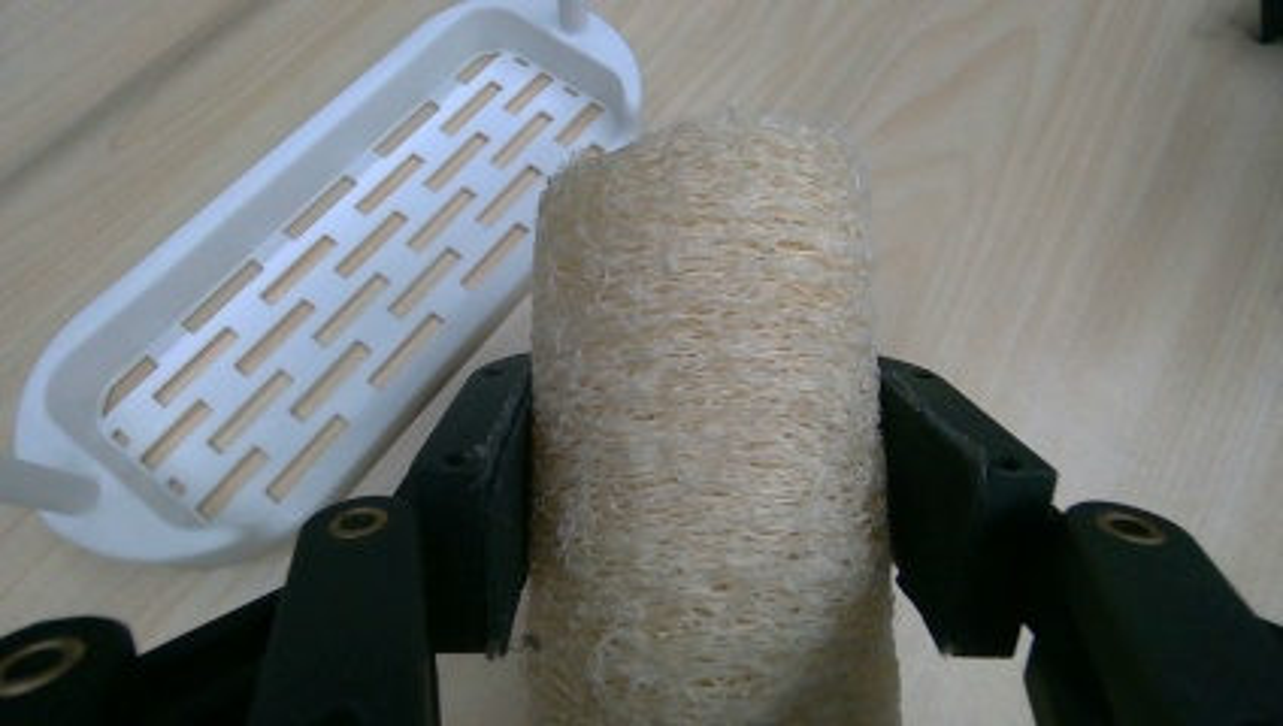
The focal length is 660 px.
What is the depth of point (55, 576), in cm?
13.5
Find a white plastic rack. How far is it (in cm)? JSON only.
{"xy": [301, 331], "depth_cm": 15.5}
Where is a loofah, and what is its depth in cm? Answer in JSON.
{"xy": [703, 440], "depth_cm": 6.4}
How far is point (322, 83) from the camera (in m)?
0.18
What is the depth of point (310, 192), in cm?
16.6
